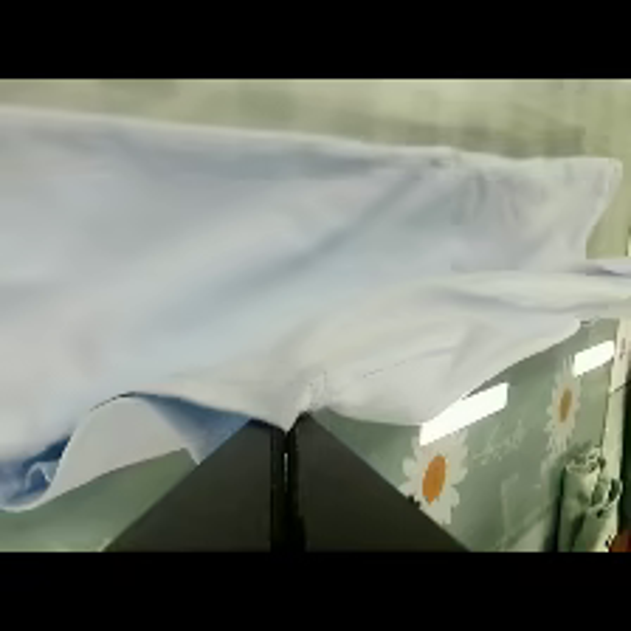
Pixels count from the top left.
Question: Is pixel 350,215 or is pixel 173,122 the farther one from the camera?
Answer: pixel 350,215

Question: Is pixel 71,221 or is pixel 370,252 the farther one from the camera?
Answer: pixel 370,252

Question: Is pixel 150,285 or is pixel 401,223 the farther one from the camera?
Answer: pixel 401,223

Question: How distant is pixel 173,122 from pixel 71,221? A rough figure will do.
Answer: about 67 mm

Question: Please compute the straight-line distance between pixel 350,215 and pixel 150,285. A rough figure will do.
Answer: about 147 mm

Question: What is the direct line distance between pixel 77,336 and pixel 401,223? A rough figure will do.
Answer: about 240 mm

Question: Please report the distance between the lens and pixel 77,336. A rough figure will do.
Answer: about 270 mm

